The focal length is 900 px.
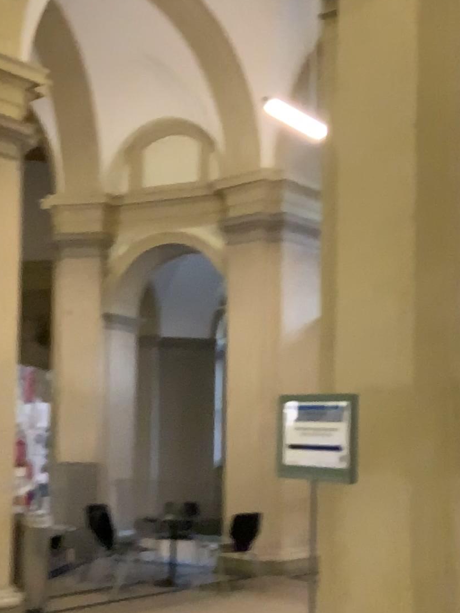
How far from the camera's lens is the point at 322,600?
4629 mm

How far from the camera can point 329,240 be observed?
4.83 meters

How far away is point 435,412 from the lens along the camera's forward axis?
418 cm

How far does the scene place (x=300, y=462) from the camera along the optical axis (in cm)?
413

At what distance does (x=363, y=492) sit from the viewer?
4.43m

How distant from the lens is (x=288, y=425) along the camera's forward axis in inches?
166

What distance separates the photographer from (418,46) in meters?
4.46

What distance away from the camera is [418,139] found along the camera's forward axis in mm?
4376
